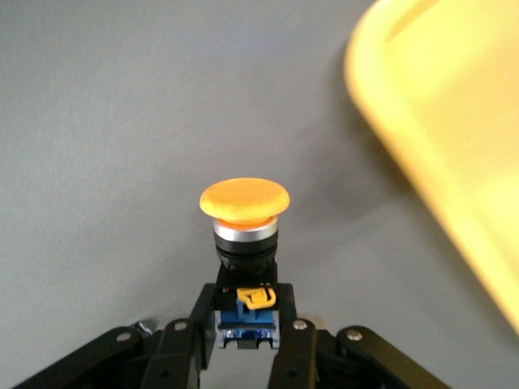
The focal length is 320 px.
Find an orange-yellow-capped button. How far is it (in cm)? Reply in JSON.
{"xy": [247, 202], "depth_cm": 13.3}
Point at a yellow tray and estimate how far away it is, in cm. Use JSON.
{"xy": [431, 65], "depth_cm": 19.8}
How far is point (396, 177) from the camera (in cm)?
23.1
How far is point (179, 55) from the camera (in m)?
0.20
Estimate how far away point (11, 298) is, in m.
0.29
